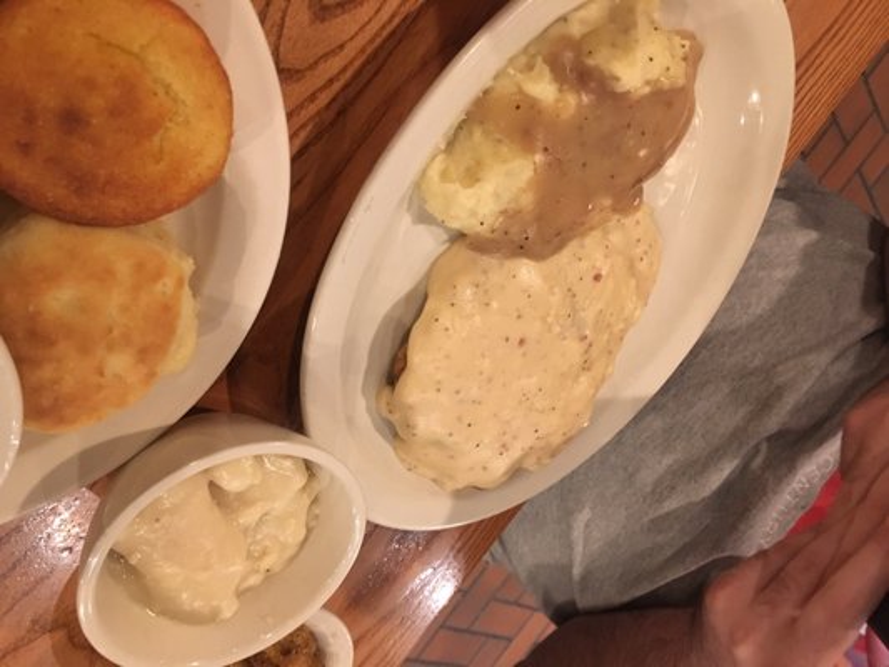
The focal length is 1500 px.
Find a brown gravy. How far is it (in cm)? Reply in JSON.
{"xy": [582, 147], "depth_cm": 59.2}
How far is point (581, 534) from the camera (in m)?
0.824
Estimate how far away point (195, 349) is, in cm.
58.3
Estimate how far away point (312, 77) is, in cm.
59.0
